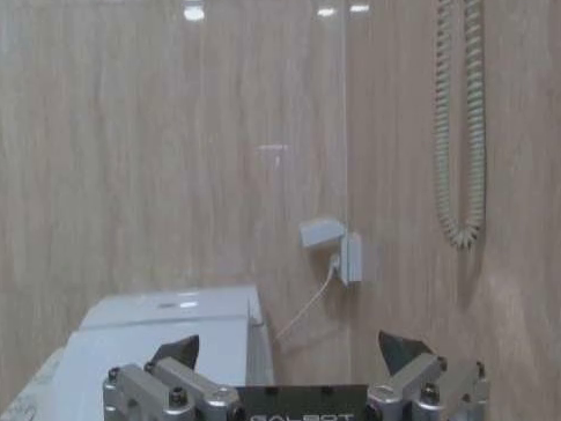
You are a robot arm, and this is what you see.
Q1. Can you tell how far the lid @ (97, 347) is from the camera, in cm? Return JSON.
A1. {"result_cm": 70.0}

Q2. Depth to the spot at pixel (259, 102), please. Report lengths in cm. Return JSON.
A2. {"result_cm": 98.5}

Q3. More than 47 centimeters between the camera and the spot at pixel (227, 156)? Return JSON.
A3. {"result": true}

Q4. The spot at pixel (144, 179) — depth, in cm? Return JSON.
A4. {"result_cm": 97.0}

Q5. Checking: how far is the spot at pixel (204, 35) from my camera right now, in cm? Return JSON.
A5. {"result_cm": 97.0}

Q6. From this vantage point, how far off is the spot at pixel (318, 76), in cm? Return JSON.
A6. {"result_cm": 99.0}

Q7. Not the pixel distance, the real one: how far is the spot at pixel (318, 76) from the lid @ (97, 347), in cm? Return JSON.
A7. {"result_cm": 71.1}

